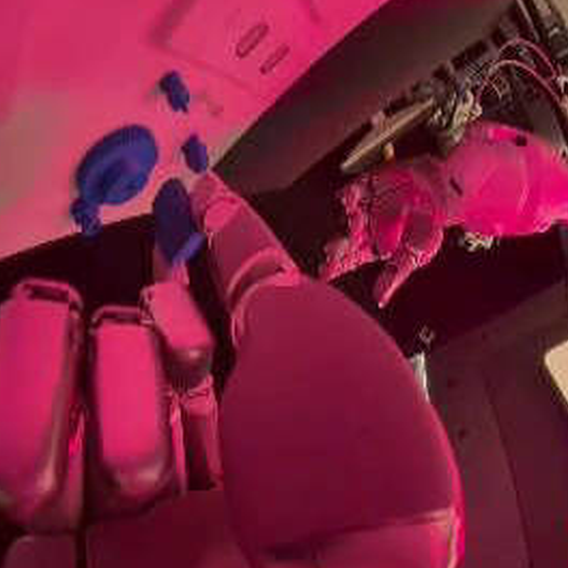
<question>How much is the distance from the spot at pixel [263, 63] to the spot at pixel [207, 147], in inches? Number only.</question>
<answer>4.0</answer>
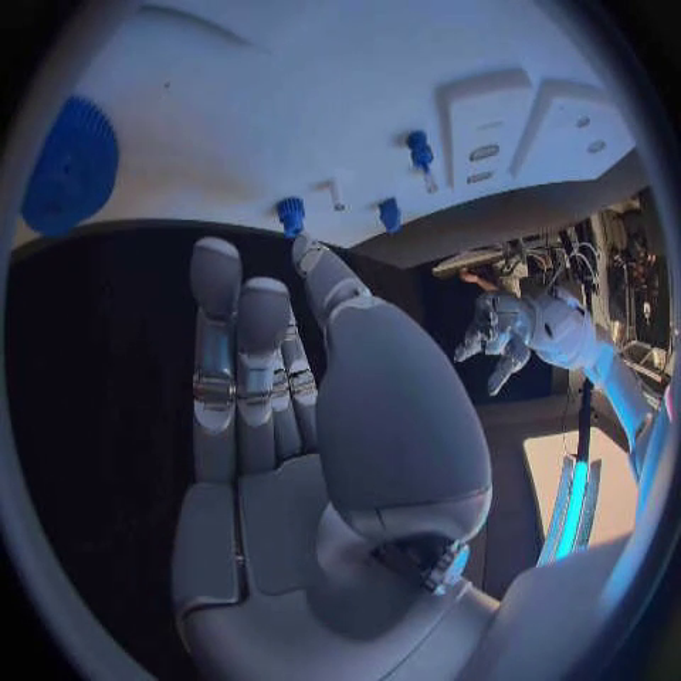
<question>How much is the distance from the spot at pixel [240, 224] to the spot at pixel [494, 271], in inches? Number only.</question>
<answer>69.9</answer>
